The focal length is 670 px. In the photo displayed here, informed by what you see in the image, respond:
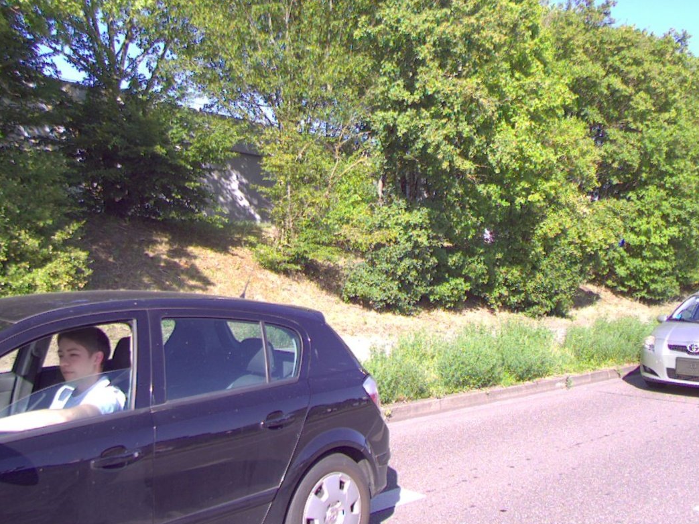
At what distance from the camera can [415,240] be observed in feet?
49.8

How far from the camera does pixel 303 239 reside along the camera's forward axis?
50.6 feet

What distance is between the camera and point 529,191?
52.0ft

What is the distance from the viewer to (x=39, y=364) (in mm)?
3873

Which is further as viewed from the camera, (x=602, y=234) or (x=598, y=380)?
(x=602, y=234)

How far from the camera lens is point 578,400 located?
29.9ft

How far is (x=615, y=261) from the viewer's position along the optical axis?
87.0ft

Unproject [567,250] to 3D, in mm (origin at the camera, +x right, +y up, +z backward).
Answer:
(6061, 293, -19518)

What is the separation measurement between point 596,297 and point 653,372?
14610 mm

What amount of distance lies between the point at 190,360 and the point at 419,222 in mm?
11280

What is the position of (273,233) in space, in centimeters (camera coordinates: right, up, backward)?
(-187, 67, -1616)

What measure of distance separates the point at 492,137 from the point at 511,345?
20.7ft

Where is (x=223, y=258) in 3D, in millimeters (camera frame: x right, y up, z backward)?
(-2900, 70, -15038)

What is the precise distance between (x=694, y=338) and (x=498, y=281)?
8.74 metres

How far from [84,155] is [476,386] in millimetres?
10678

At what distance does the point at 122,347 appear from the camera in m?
3.06

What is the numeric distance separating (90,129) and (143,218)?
3.00m

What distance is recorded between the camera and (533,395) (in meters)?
9.38

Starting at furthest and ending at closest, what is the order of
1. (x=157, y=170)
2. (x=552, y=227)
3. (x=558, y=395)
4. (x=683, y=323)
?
(x=552, y=227), (x=157, y=170), (x=683, y=323), (x=558, y=395)

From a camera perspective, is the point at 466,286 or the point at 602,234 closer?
the point at 466,286

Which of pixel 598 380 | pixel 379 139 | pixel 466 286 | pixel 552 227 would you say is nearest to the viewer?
pixel 598 380

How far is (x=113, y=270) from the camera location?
12.6m

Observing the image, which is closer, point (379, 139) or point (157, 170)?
point (157, 170)
